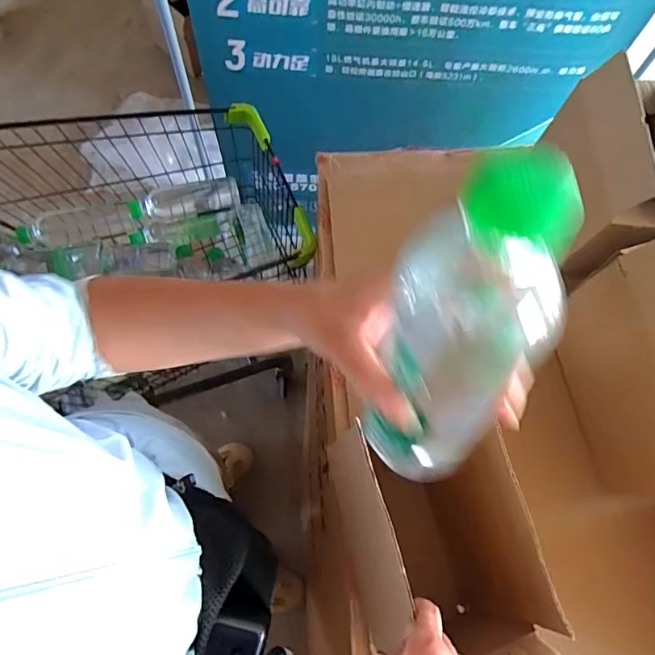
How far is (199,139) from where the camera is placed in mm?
835

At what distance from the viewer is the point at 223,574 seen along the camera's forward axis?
1.309ft

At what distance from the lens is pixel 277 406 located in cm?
134.0

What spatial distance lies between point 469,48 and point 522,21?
0.089 meters

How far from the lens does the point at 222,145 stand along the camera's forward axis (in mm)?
861

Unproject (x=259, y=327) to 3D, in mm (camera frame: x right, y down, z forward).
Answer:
(-44, 0, 309)

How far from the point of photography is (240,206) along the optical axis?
0.946m

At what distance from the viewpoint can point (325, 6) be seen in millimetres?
789

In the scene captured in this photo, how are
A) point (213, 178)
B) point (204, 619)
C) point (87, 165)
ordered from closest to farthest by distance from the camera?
point (204, 619), point (87, 165), point (213, 178)

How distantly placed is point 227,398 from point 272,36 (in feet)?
2.934

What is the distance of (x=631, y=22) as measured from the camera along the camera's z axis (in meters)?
0.802

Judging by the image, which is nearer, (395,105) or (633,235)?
(633,235)

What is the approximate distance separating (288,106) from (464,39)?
0.351 metres

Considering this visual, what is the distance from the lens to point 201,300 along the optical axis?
13.12 inches

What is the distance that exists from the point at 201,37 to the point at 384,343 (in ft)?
2.859

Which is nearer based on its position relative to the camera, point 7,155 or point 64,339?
point 64,339

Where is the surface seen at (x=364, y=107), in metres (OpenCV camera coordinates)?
(0.074, -0.445, 0.970)

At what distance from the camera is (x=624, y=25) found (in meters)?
0.807

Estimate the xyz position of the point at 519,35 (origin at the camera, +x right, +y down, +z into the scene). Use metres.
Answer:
(0.329, -0.502, 0.823)

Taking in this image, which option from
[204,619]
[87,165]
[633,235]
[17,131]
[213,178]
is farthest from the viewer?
[213,178]

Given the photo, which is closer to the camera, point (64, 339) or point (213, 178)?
point (64, 339)

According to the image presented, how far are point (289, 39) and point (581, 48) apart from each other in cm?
51.6

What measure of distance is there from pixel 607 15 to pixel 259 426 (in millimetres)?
1145
